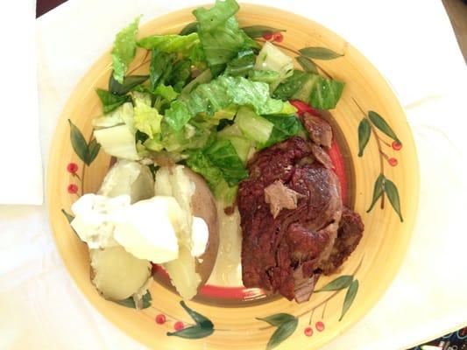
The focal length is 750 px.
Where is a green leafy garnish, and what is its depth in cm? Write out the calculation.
Pixel: (222, 100)
Endpoints: (166, 111), (280, 101)
Span in pixels = sqrt((280 - 166)**2 + (111 - 101)**2) = 114 px
Actual span ~ 8.2 cm
Depth = focal length * actual span / span in pixels = 750 * 8.2 / 114 = 53.9 cm
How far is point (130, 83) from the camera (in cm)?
55.5
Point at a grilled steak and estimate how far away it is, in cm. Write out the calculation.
Pixel: (293, 216)
Endpoints: (286, 297), (304, 116)
Span in pixels = sqrt((304 - 286)**2 + (297 - 116)**2) = 182 px
Actual span ~ 13.5 cm
Depth = focal length * actual span / span in pixels = 750 * 13.5 / 182 = 55.6 cm
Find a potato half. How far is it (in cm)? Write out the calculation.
Pixel: (194, 207)
Endpoints: (185, 167), (195, 293)
Span in pixels = sqrt((195 - 185)**2 + (293 - 167)**2) = 126 px
Actual span ~ 9.1 cm
Depth = focal length * actual span / span in pixels = 750 * 9.1 / 126 = 54.2 cm
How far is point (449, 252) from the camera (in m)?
0.60
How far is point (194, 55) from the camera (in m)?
0.55
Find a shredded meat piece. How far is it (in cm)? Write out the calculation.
Pixel: (280, 198)
Endpoints: (265, 194), (297, 200)
Span in pixels = sqrt((297 - 265)**2 + (200 - 194)**2) = 33 px
Actual span ~ 2.4 cm
Depth = focal length * actual span / span in pixels = 750 * 2.4 / 33 = 54.5 cm
